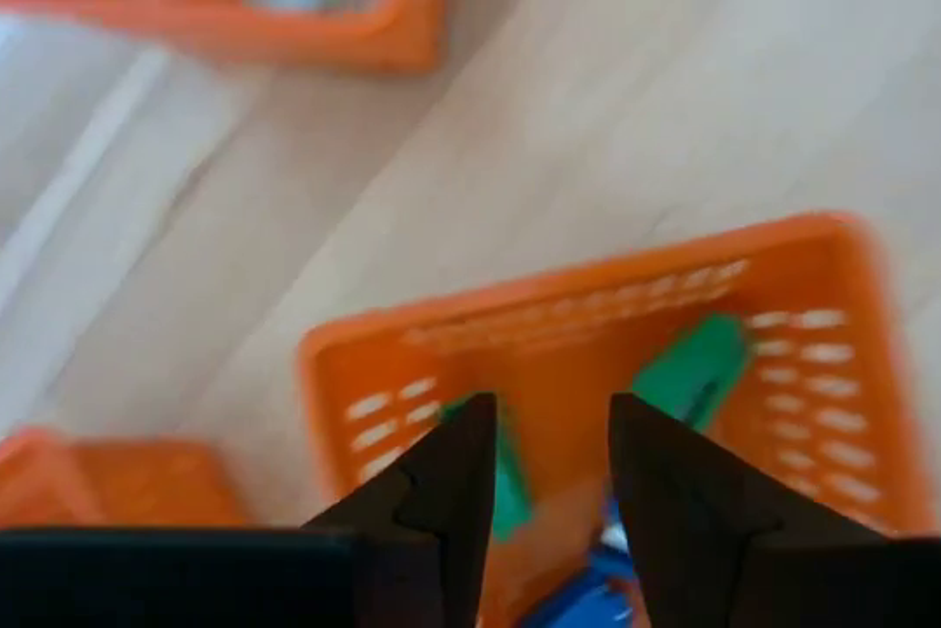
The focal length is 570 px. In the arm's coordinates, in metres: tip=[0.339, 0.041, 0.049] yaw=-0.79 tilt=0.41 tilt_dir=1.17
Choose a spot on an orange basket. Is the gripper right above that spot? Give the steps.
Orange basket: at (546, 339)
Going straight down, the gripper lands at: (564, 390)
Gap right in the picture ≈ -0.005 m
Gap up in the picture ≈ 0.015 m
Picture right, in the arm's axes = (cos(yaw), sin(yaw)) = (cos(-0.79), sin(-0.79)) = (0.704, -0.710)
Picture up, in the arm's axes = (-sin(yaw), cos(yaw)) = (0.710, 0.704)
Move = gap right × picture right + gap up × picture up = -0.005 × (0.704, -0.710) + 0.015 × (0.710, 0.704) = (0.007, 0.014) m
Goal = tip + move = (0.339, 0.041) + (0.007, 0.014) = (0.346, 0.055) m
Distance to move = √(0.007² + 0.014²) = 0.016 m
Lined up (within 0.02 m)? 0.016 < 0.02, so yes
